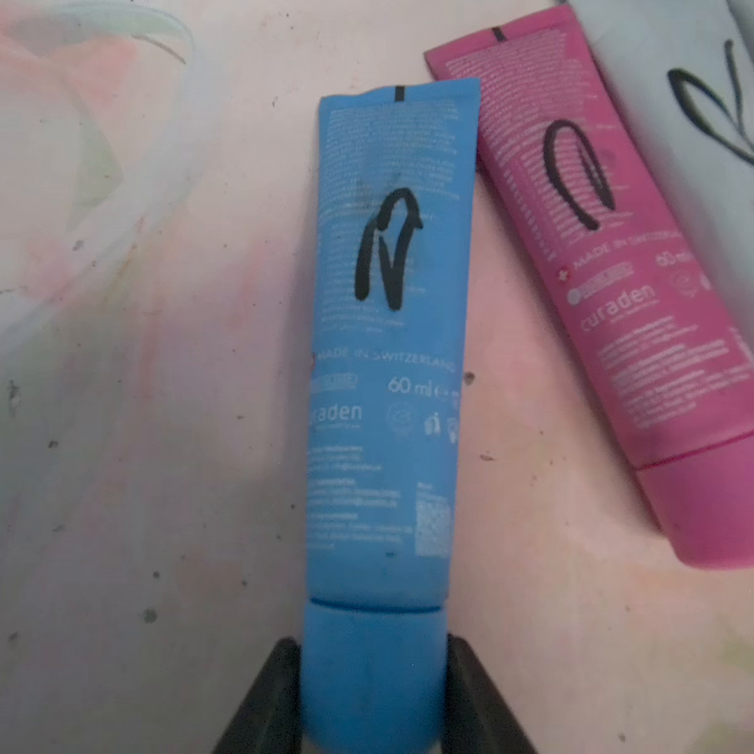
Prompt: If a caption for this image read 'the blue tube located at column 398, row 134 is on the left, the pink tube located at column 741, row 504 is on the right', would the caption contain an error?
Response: no

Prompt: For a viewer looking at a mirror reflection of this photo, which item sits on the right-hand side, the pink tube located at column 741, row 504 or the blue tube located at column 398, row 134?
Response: the blue tube

